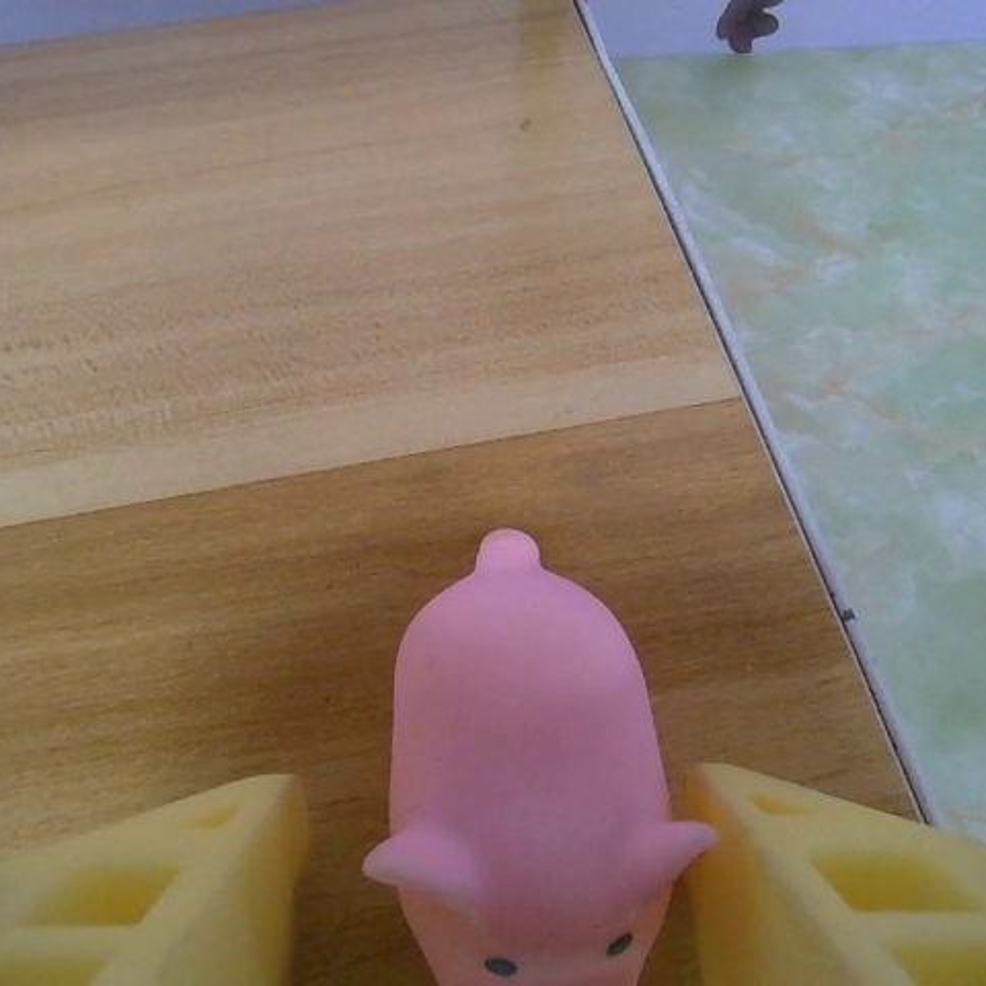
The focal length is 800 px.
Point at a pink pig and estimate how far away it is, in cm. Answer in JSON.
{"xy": [537, 853], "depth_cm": 7.6}
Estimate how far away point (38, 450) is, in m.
0.12
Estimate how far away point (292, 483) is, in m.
0.12
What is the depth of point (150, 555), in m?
0.12
